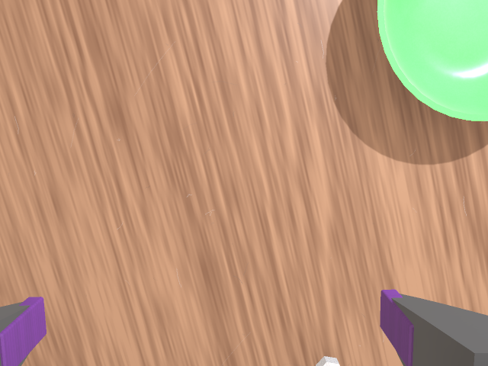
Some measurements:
Question: Moving forward 5 centimeters along where it's aimed, does the hand stay short of the bowl at (439,52)? (yes/no)
Answer: Yes.

Question: After going 20 centimeters forward, am I still short of the spot at pixel (406,187)? (yes/no)
Answer: No.

Question: vertical distance from gripper axis to the bowl at (439,52) (tool frame)?
Answer: Up by 9.6 centimeters.

Question: distance camera the spot at pixel (242,278)
Answer: About 25.0 centimeters.

Question: Hey, is the spot at pixel (430,207) within 9.3 centimeters of your fingertips right now? (yes/no)
Answer: No.

Question: In the image from the wrist camera, what shift lines the gripper up on the spot at pixel (406,187)?
Answer: Right by 10.0 centimeters, then up by 2.4 centimeters.

Question: The spot at pixel (242,278) is on the left or the right of the end effector?
Answer: Right.

